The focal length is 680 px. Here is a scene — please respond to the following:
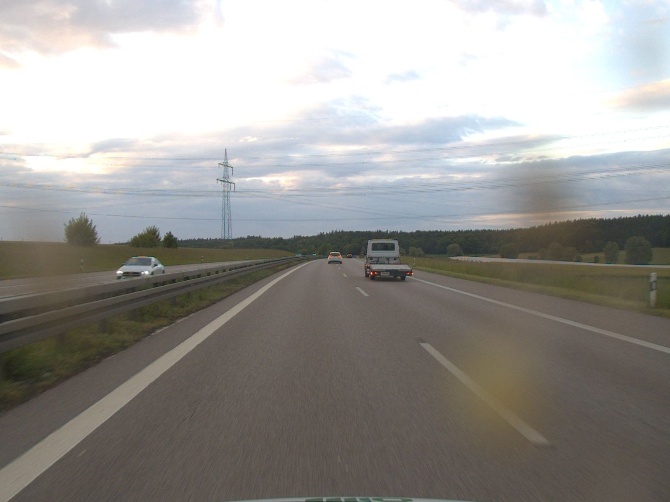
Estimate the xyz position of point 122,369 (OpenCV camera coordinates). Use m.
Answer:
(-2.75, 1.46, 8.69)

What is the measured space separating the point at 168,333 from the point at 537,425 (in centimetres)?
800

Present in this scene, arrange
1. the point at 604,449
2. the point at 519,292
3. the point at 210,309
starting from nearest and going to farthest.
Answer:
the point at 604,449 < the point at 210,309 < the point at 519,292

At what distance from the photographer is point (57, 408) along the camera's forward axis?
6557 millimetres

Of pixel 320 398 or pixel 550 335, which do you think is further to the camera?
pixel 550 335

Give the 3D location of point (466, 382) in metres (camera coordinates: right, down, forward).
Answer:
(1.58, 1.50, 8.16)

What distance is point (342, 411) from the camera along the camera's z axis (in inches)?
259

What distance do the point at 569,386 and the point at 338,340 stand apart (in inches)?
184

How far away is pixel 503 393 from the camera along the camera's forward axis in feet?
24.8

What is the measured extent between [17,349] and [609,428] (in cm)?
627

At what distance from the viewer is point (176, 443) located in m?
5.46

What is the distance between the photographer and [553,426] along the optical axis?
613cm

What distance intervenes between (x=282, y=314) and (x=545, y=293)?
43.2 ft

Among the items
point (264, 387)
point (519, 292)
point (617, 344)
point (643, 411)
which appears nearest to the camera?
point (643, 411)

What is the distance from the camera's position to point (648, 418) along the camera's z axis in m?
6.49

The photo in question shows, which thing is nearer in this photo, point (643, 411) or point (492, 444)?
point (492, 444)

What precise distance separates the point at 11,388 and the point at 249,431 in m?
3.08

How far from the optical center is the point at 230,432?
5746 millimetres

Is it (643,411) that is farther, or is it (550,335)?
(550,335)

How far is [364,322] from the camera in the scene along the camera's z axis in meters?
14.8

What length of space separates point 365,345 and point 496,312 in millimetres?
7506

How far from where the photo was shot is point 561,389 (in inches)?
306

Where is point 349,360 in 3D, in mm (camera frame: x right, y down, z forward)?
(210, 1493, 9674)
